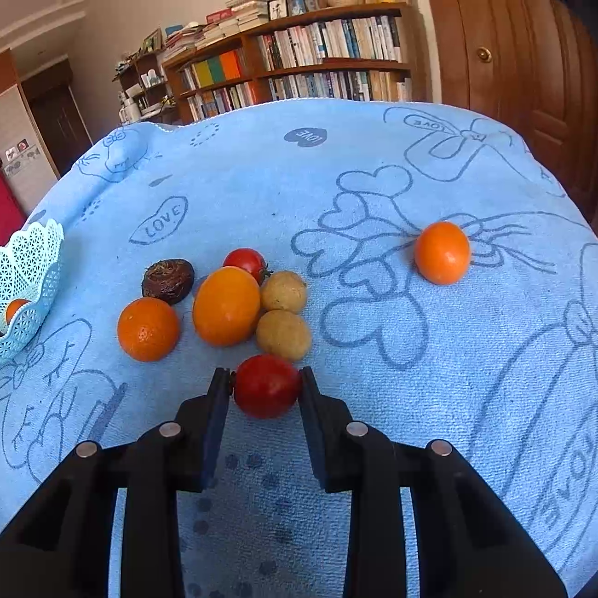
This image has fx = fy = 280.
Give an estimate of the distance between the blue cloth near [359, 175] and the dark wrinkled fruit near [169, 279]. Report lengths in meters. ~0.199m
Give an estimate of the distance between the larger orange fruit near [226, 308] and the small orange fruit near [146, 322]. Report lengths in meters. ~0.047m
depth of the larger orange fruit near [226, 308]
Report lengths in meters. ~0.144m
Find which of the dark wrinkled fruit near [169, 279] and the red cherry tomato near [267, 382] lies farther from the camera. The dark wrinkled fruit
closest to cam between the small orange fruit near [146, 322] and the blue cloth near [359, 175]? The small orange fruit
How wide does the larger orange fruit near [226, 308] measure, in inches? ~1.4in
